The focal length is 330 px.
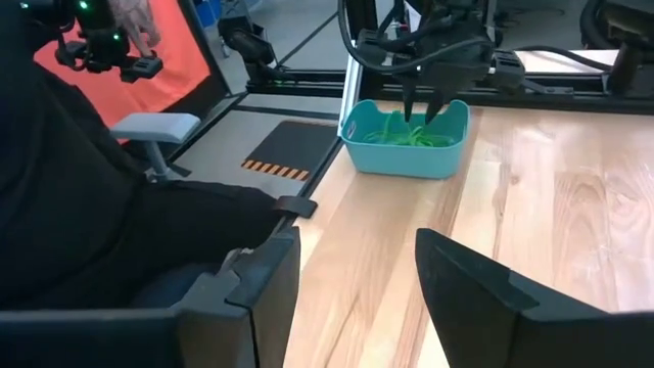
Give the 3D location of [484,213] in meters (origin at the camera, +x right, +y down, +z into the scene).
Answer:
(0.175, 0.031, 0.367)

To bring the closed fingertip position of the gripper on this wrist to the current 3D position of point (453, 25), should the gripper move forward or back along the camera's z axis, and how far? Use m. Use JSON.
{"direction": "forward", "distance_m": 0.206}

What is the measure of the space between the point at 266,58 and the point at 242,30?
64 millimetres

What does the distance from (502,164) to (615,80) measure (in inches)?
7.54

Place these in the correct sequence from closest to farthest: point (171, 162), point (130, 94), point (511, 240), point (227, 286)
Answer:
point (227, 286) < point (511, 240) < point (130, 94) < point (171, 162)

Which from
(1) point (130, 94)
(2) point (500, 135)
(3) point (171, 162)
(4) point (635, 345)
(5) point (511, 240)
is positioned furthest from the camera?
(3) point (171, 162)

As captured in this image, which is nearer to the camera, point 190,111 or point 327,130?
point 327,130

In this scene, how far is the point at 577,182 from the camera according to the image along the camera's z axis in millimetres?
370

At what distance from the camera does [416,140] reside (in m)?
0.461

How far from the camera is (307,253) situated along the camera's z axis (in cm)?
37.7

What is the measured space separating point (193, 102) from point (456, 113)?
79.68 inches

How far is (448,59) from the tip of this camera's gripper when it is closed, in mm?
252

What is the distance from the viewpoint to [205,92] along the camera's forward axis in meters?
2.197

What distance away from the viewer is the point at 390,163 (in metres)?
0.414

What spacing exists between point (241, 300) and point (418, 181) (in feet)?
1.265

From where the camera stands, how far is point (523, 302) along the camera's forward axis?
0.062 meters

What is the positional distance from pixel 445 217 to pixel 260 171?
1.508 meters

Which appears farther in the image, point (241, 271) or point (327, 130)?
point (327, 130)

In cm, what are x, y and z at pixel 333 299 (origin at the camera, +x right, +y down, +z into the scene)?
(0.6, 11.4, 33.1)

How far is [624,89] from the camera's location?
422 millimetres

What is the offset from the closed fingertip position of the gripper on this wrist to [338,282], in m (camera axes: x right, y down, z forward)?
(0.001, 0.082, 0.234)

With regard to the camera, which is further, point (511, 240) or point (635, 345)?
point (511, 240)

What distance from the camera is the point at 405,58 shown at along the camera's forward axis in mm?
355

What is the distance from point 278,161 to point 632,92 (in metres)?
1.545

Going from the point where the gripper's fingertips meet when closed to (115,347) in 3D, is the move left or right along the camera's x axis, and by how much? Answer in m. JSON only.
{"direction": "left", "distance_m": 0.033}

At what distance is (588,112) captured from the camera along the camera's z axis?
0.449 metres

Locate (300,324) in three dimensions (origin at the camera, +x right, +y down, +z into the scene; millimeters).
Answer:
(-26, 135, 319)
